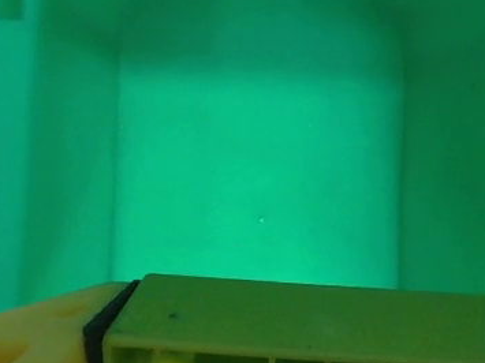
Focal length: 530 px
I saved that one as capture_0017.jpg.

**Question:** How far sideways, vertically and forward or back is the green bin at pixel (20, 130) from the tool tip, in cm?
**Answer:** Move the gripper 6.0 cm left, 2.4 cm up and 2.1 cm forward.

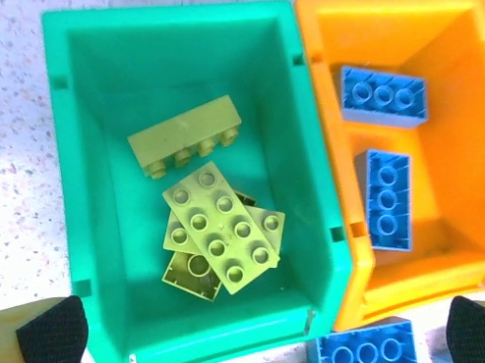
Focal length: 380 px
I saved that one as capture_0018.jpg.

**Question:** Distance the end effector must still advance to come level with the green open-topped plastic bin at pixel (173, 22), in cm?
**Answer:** Approx. 12.8 cm.

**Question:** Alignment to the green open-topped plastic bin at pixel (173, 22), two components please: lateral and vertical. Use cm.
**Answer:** Roughly 4.6 cm left and 5.7 cm up.

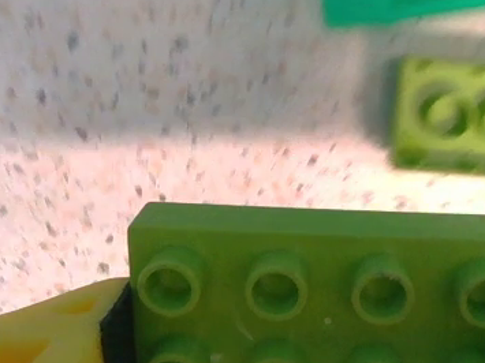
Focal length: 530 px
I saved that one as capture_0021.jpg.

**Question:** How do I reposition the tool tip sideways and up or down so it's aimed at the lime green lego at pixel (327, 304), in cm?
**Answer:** 0.0 cm right and 0.8 cm up, then it's aligned.

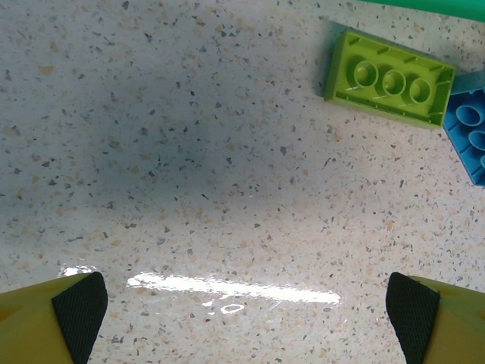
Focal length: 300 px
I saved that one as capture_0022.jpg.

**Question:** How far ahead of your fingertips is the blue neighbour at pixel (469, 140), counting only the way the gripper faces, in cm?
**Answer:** Roughly 8.7 cm ahead of the tips.

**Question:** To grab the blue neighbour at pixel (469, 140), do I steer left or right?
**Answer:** right

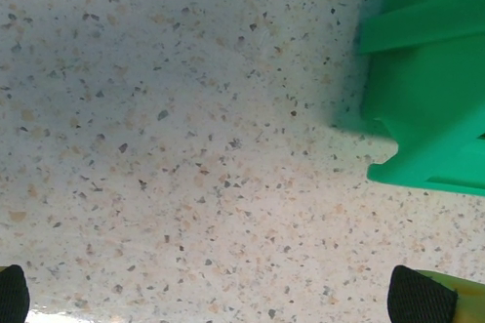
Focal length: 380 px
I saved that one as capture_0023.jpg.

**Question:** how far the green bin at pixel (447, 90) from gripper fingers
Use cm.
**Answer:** Roughly 9.0 cm.

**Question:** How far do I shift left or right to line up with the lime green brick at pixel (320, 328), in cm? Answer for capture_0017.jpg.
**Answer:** Close to 0.1 cm left.

